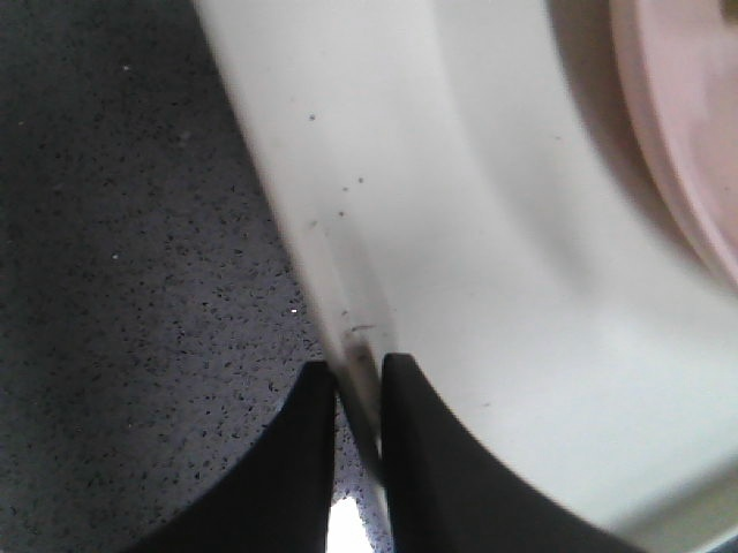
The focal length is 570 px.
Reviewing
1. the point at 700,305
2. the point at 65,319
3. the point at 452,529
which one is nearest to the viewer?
the point at 452,529

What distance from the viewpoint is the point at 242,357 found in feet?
0.821

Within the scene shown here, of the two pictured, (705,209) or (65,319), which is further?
(65,319)

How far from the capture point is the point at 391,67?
136 millimetres

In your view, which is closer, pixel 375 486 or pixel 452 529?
pixel 452 529

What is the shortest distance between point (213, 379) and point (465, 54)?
0.570 feet

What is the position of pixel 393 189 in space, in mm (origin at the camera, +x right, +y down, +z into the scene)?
(9, -15, 139)

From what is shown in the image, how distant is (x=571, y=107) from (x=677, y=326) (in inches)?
2.54

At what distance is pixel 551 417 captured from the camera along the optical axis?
0.149 meters

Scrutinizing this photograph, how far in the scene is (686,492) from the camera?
15.6cm

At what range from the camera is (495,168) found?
0.143m

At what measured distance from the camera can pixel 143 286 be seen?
247mm

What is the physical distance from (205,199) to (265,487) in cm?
19.6

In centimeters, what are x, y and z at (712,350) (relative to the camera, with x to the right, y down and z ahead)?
(9.6, 2.7, 15.4)

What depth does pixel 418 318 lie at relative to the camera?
5.56 inches

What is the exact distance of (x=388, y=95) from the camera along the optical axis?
0.450ft

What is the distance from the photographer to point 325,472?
0.084 meters

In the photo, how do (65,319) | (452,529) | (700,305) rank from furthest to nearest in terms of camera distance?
1. (65,319)
2. (700,305)
3. (452,529)

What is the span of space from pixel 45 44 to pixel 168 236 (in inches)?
3.84

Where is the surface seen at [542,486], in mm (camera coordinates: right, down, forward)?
(47, 59, 143)

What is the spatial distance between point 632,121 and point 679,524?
0.108 m

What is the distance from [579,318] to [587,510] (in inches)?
1.96

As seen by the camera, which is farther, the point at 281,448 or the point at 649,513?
the point at 649,513
